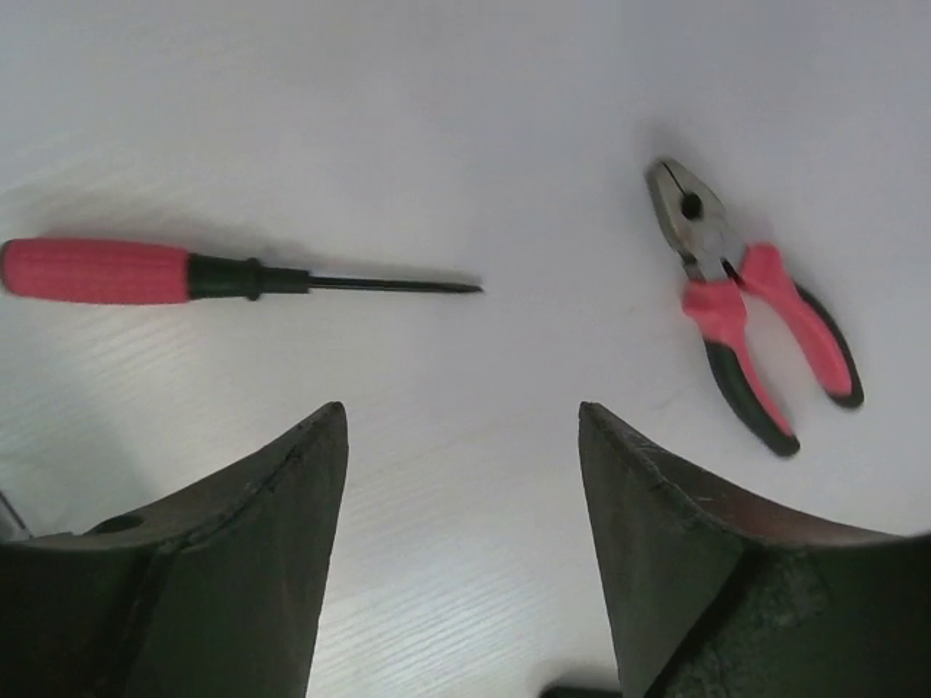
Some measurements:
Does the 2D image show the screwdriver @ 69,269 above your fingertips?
Yes.
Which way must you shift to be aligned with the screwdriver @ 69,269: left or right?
To grasp the screwdriver @ 69,269, the jaws have to slide left.
